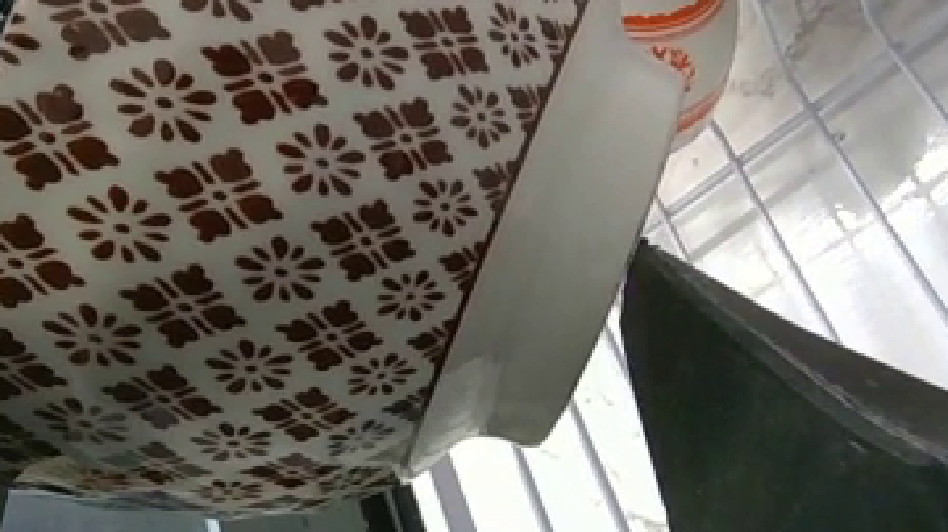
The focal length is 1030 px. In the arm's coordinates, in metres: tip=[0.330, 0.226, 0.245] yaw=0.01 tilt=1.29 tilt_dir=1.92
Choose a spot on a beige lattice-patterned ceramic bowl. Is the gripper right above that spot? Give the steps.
Beige lattice-patterned ceramic bowl: at (325, 130)
Going straight down, the gripper lands at: (942, 339)
Offset right in the image ≈ 0.042 m (as if seen from straight overhead; perspective puts the point's pixel left of the landing spot)
Offset up in the image ≈ 0.007 m
Image right, in the arm's axes = (cos(yaw), sin(yaw)) = (cos(0.01), sin(0.01)) = (1.000, 0.010)
Image up, in the arm's axes = (-sin(yaw), cos(yaw)) = (-0.010, 1.000)
Move = offset right × image right + offset up × image up = 0.042 × (1.000, 0.010) + 0.007 × (-0.010, 1.000) = (0.042, 0.007) m
Goal = tip + move = (0.330, 0.226) + (0.042, 0.007) = (0.372, 0.233) m
Distance to move = √(0.042² + 0.007²) = 0.043 m
Lined up (within 0.02 m)? 0.043 ≥ 0.02, so no
